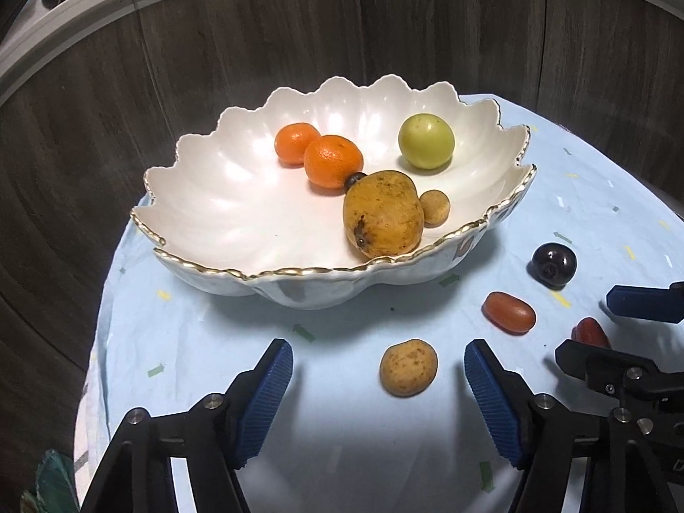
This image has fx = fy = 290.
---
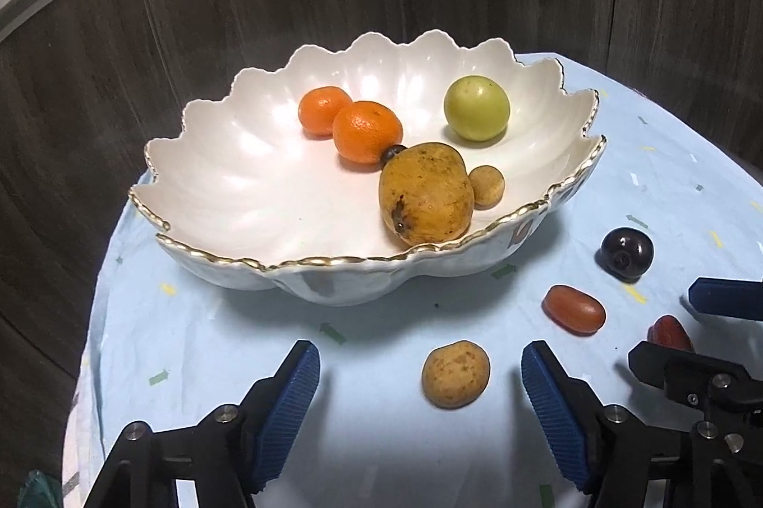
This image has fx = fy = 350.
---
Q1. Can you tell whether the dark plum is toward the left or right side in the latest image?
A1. Right.

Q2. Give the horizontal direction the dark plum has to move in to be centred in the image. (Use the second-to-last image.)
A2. Left.

